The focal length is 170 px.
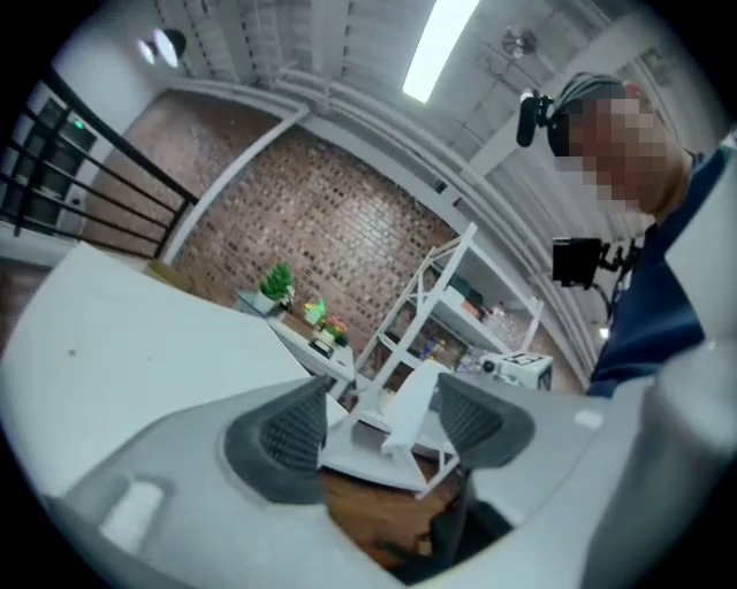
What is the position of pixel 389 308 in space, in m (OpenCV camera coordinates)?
(0.143, 0.178, 1.569)

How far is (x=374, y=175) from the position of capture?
1.609m

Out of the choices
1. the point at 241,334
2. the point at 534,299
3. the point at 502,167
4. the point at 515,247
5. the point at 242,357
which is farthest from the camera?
the point at 515,247

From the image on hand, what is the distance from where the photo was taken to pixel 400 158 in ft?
5.902

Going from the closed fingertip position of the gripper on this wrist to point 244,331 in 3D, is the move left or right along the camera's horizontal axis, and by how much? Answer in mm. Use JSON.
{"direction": "left", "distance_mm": 501}

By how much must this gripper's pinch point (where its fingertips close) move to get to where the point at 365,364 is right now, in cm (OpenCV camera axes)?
(-8.5, 63.1, 140.1)

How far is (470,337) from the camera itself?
1415 millimetres

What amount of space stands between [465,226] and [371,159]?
127.6cm

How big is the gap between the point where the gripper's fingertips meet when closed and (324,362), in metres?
0.883

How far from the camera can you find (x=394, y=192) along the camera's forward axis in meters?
1.636

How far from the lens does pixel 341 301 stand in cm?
149.5

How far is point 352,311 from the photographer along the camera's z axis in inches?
59.43

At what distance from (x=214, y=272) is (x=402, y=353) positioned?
176.9 centimetres

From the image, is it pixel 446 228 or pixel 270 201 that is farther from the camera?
pixel 446 228

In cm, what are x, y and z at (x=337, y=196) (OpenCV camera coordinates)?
(-34.6, -89.7, 153.2)

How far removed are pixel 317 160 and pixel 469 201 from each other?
160.5 centimetres

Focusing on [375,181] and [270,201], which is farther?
[375,181]

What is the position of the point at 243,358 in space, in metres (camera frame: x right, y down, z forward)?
(-0.396, 0.210, 0.434)

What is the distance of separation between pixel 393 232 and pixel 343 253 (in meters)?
0.513

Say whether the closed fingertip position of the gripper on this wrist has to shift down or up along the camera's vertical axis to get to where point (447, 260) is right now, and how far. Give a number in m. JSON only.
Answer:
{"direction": "up", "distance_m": 0.298}

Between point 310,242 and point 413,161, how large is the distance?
5.278 feet

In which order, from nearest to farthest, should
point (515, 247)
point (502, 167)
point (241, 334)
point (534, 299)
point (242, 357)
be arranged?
point (242, 357) → point (241, 334) → point (534, 299) → point (502, 167) → point (515, 247)

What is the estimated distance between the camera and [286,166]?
1.447 m

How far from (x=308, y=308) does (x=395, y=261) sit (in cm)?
89.1

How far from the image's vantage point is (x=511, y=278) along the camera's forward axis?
74.84 inches

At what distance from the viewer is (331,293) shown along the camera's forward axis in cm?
148.2
